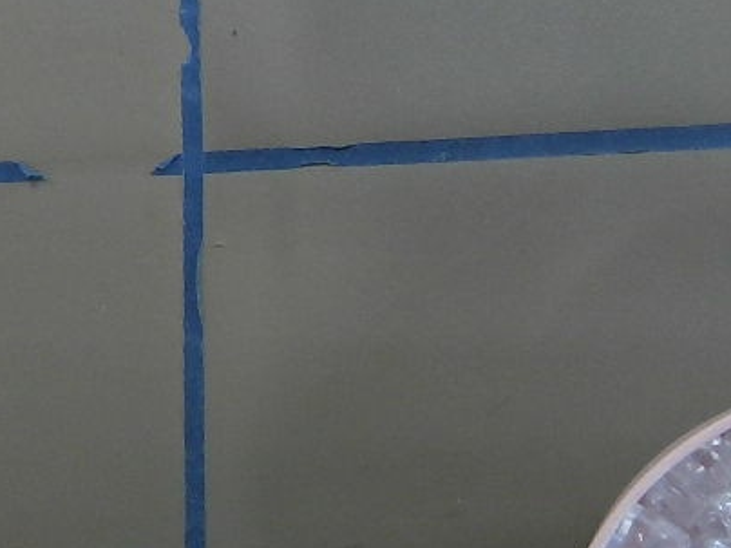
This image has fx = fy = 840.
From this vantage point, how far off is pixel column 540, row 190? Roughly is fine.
That's 352 millimetres.

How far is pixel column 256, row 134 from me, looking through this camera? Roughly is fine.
Approximately 374 millimetres.

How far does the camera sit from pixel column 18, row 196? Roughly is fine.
The camera is 394 millimetres from pixel column 18, row 196.

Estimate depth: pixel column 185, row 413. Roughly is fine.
Its depth is about 380 millimetres.

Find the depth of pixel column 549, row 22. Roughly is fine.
I'd estimate 351 millimetres.

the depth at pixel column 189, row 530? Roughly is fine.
About 379 millimetres.

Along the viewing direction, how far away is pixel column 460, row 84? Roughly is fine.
358 millimetres, roughly.

